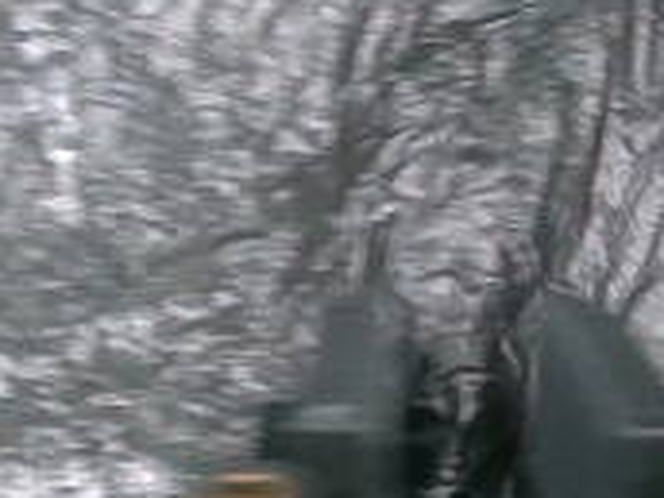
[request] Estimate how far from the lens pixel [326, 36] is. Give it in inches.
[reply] Roughly 5.7 in.
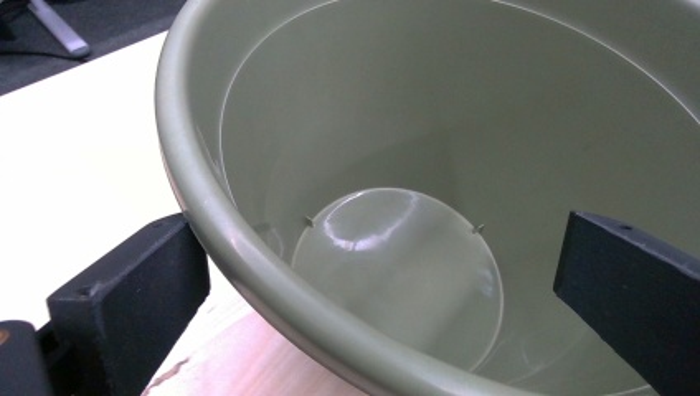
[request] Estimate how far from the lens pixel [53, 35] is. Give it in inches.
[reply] Roughly 57.3 in.
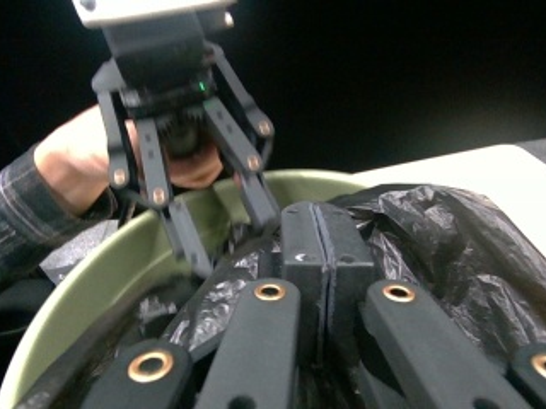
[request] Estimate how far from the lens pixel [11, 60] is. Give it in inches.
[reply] Roughly 39.9 in.
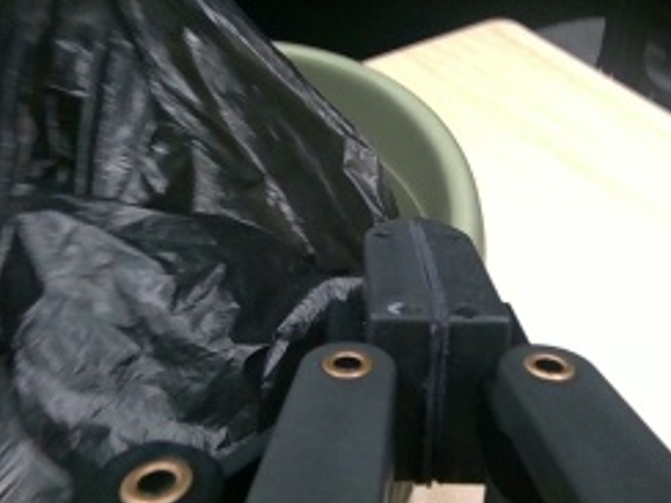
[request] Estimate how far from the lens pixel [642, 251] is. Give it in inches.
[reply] Roughly 15.5 in.
